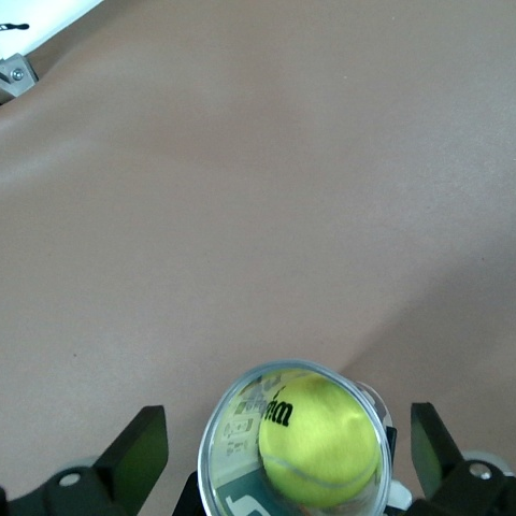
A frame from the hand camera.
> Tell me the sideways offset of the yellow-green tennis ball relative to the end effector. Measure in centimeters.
right: 1.2
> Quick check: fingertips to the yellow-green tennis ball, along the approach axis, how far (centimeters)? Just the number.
0.7
